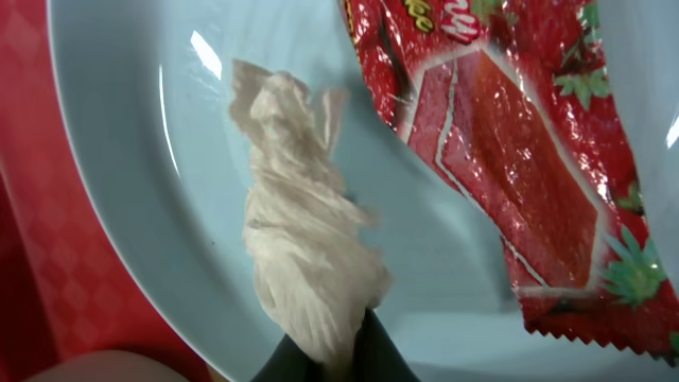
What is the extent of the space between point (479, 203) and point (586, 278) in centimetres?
2.8

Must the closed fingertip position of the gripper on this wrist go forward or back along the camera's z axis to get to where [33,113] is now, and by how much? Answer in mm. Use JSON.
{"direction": "forward", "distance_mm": 26}

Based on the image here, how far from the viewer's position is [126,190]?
0.325ft

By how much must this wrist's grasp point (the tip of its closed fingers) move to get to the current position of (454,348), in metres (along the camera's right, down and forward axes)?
(0.034, 0.011, 0.003)

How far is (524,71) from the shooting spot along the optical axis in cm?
6.9

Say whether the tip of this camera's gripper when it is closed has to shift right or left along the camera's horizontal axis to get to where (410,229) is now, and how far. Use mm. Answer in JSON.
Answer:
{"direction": "right", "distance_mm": 20}

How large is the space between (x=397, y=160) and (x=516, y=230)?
1.25 inches

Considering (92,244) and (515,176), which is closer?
(515,176)

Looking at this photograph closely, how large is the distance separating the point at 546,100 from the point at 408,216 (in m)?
0.04

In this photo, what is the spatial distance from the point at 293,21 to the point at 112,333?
143mm

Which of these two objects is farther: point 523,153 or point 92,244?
point 92,244

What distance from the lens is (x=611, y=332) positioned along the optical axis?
7.7 centimetres

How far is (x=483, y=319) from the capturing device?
0.09m

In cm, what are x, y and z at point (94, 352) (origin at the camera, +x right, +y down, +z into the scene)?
(-10.0, 6.7, 14.1)

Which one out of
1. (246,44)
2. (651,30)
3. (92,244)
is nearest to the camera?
(651,30)

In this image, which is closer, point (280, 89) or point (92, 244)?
point (280, 89)

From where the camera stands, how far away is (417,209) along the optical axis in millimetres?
91

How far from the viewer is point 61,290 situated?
0.14m

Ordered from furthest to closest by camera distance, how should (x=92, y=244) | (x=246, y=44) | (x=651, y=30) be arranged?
(x=92, y=244) → (x=246, y=44) → (x=651, y=30)

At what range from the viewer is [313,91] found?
0.09m

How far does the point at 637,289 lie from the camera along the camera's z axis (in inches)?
2.88

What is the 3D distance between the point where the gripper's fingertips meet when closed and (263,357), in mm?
31

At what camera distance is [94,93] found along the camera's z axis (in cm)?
9.1

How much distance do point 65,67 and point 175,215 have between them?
0.05 m

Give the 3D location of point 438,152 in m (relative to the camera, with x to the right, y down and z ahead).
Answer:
(0.022, -0.008, 0.075)

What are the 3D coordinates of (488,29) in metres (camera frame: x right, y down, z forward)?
(0.031, -0.032, 0.069)
